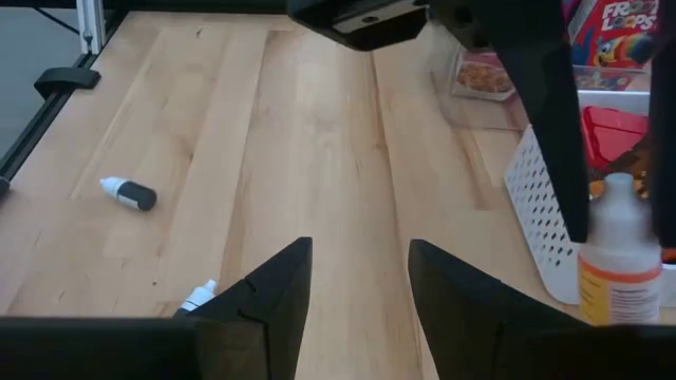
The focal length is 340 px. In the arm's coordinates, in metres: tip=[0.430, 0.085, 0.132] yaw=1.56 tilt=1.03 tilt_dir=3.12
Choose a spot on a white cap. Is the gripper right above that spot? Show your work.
White cap: pixel (618, 211)
Where the gripper would land: (345, 357)
Offset right in the picture ≈ 0.064 m
Offset up in the picture ≈ -0.001 m
Picture right, in the arm's axes = (cos(yaw), sin(yaw)) = (cos(1.56), sin(1.56)) = (0.011, 1.000)
Picture up, in the arm's axes = (-sin(yaw), cos(yaw)) = (-1.000, 0.011)
Move = offset right × picture right + offset up × picture up = 0.064 × (0.011, 1.000) + (-0.001) × (-1.000, 0.011) = (0.002, 0.064) m
Goal = tip + move = (0.430, 0.085) + (0.002, 0.064) = (0.432, 0.149) m
Length of the move = √(0.002² + 0.064²) = 0.064 m
Lined up (within 0.02 m)? 0.064 ≥ 0.02, so no
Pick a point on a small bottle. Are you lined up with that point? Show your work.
Small bottle: pixel (620, 252)
Where the gripper would land: (345, 357)
Offset right in the picture ≈ 0.067 m
Offset up in the picture ≈ -0.008 m (as if seen from straight overhead; perspective puts the point's pixel above the landing spot)
Picture right, in the arm's axes = (cos(yaw), sin(yaw)) = (cos(1.56), sin(1.56)) = (0.011, 1.000)
Picture up, in the arm's axes = (-sin(yaw), cos(yaw)) = (-1.000, 0.011)
Move = offset right × picture right + offset up × picture up = 0.067 × (0.011, 1.000) + (-0.008) × (-1.000, 0.011) = (0.009, 0.067) m
Goal = tip + move = (0.430, 0.085) + (0.009, 0.067) = (0.439, 0.152) m
Length of the move = √(0.009² + 0.067²) = 0.068 m
Lined up (within 0.02 m)? 0.068 ≥ 0.02, so no
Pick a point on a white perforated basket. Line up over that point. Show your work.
White perforated basket: pixel (552, 247)
Where the gripper would land: (345, 357)
Offset right in the picture ≈ 0.147 m
Offset up in the picture ≈ 0.067 m
Picture right, in the arm's axes = (cos(yaw), sin(yaw)) = (cos(1.56), sin(1.56)) = (0.011, 1.000)
Picture up, in the arm's axes = (-sin(yaw), cos(yaw)) = (-1.000, 0.011)
Move = offset right × picture right + offset up × picture up = 0.147 × (0.011, 1.000) + 0.067 × (-1.000, 0.011) = (-0.065, 0.148) m
Goal = tip + move = (0.430, 0.085) + (-0.065, 0.148) = (0.365, 0.233) m
Length of the move = √((-0.065)² + 0.148²) = 0.162 m
Lined up before the move (within 0.02 m)? 0.162 ≥ 0.02, so no
